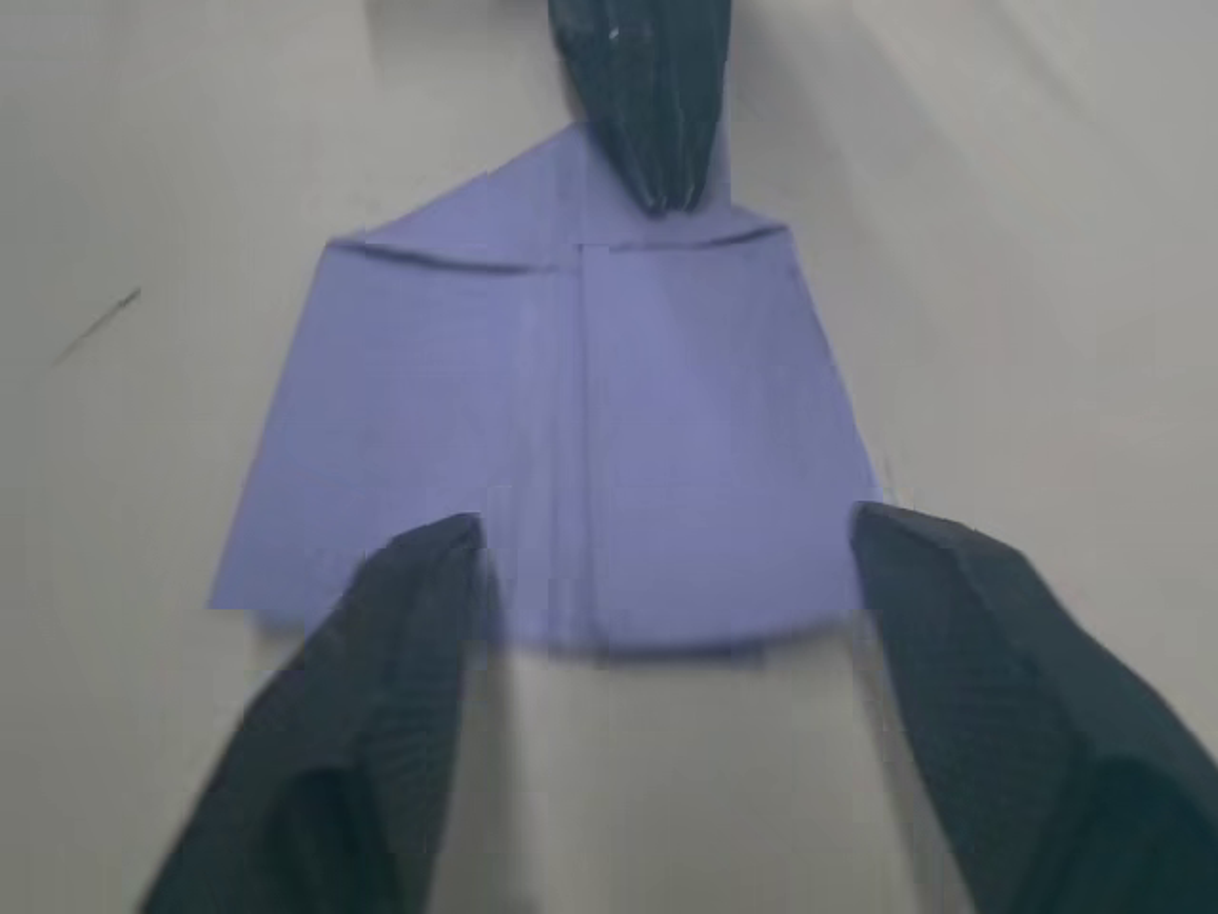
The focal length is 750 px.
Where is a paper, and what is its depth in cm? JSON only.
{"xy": [594, 376], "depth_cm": 12.1}
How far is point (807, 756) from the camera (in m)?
0.096
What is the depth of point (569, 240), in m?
0.136
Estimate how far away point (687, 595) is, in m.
0.103
